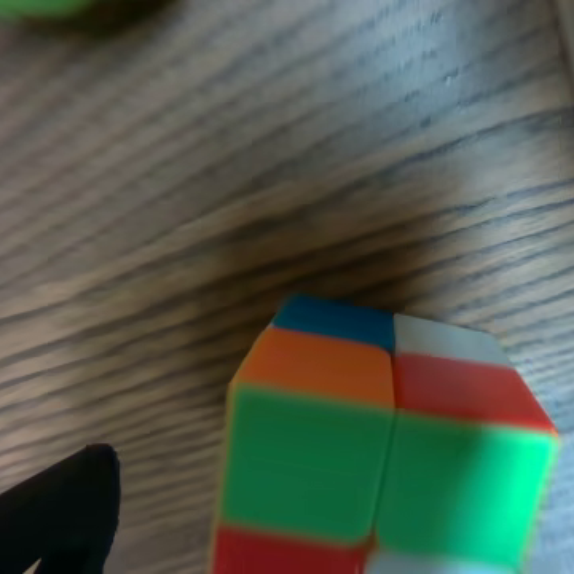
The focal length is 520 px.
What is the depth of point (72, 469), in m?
0.08
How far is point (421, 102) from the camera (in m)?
0.11
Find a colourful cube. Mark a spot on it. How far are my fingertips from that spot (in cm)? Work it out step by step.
Where the fingertips would meet: at (350, 471), depth ≈ 9.5 cm
Colourful cube: at (394, 444), depth ≈ 7.6 cm
Forward = object depth - fingertip depth = 7.6 - 9.5 = -1.9 cm
Right of the fingertips ≈ 0.7 cm
Down from the fingertips ≈ -1.1 cm
Distance = sqrt(forward^2 + right^2 + down^2) = sqrt((-1.9)^2 + 0.7^2 + (-1.1)^2) = 2.3 cm
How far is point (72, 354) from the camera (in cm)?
13.1
